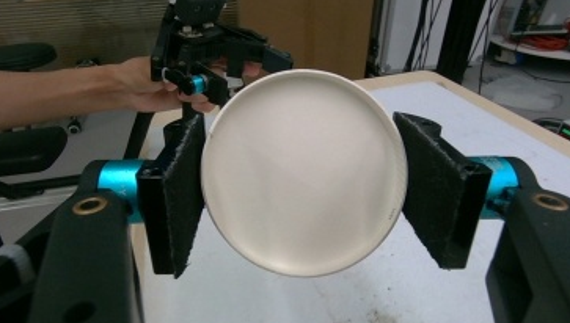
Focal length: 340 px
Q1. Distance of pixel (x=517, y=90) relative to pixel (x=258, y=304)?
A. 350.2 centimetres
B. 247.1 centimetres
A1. B

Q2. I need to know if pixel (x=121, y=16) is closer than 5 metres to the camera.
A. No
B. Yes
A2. B

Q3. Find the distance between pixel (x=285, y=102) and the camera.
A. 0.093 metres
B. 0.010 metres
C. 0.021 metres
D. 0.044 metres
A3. A

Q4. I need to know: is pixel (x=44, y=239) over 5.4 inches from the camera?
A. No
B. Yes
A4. A

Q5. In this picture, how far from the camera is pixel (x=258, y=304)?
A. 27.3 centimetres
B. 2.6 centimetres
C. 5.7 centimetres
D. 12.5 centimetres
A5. A

